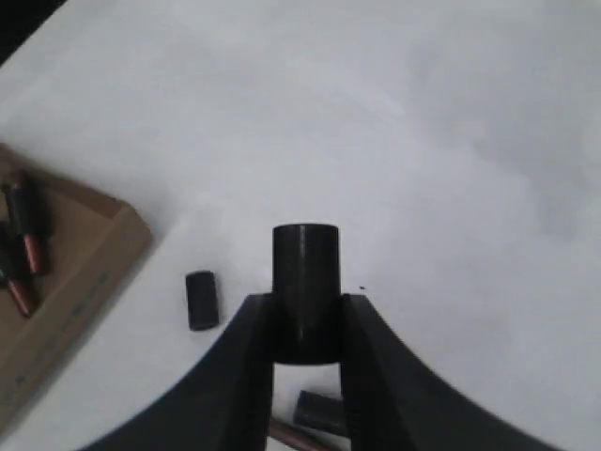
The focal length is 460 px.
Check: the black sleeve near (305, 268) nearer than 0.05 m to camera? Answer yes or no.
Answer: no
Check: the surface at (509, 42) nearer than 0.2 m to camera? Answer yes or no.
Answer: no
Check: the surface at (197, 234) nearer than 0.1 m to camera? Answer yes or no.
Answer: no
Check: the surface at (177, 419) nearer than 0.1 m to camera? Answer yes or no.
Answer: yes
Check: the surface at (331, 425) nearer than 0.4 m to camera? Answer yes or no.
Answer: yes
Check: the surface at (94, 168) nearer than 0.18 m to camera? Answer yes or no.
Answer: no
